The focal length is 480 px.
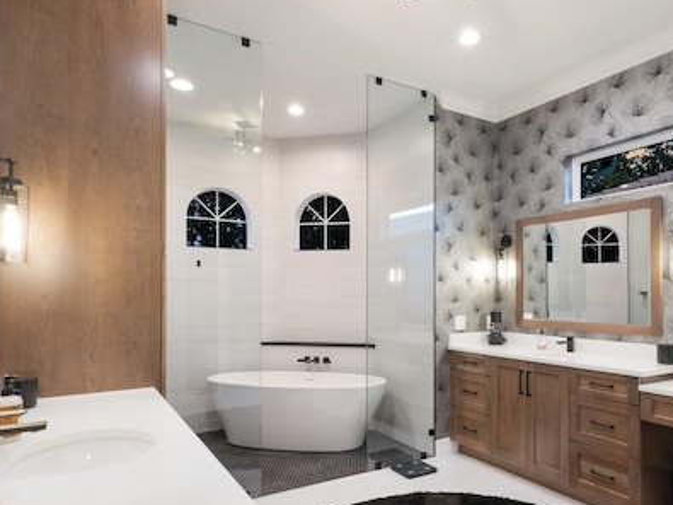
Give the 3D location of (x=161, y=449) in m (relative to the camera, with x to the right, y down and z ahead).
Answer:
(-0.51, 0.58, 1.45)

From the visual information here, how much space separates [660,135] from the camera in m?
3.10

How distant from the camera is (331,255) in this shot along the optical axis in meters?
5.51

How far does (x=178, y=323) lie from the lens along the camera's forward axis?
3324 mm

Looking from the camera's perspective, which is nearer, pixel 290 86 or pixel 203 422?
pixel 203 422

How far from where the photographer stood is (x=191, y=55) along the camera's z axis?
10.7 ft

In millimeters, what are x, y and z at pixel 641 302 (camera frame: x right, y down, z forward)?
(2169, 356, 3124)

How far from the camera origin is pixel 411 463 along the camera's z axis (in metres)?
3.70

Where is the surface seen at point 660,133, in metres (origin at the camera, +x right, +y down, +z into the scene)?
(2.25, -0.82, 3.10)

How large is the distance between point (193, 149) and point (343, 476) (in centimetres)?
257

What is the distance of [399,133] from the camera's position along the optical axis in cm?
413

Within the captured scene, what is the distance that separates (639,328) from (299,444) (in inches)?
113

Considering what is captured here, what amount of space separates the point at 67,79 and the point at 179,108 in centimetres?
103

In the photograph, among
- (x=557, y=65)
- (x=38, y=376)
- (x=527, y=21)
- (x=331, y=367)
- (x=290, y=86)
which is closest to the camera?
(x=38, y=376)

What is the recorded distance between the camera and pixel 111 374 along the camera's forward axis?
7.31ft

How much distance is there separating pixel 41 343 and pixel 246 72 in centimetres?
214

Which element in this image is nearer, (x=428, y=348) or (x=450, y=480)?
(x=450, y=480)

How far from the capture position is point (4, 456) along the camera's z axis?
150 centimetres

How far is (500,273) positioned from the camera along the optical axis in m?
4.29

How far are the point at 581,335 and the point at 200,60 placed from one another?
338 centimetres

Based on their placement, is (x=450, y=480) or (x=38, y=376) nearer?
(x=38, y=376)

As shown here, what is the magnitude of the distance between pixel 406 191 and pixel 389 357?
1.43 meters

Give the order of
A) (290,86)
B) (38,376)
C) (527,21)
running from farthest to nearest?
(290,86) → (527,21) → (38,376)
